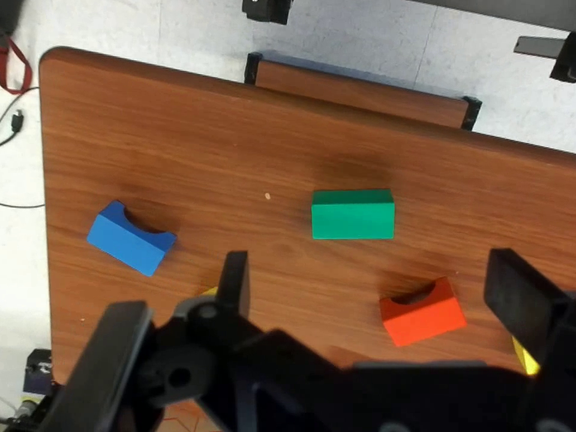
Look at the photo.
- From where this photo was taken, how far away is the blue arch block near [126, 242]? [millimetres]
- The blue arch block near [126, 242] sits about 352 millimetres away.
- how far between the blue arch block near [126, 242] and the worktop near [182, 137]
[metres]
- Roughly 0.094 metres in a straight line.
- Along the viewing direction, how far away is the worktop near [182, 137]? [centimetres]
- Roughly 34.9 centimetres.
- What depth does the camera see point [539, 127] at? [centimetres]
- That's 101.9 centimetres.
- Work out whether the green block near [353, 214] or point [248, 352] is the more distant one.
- My answer is the green block near [353, 214].
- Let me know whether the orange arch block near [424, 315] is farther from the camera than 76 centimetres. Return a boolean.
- false
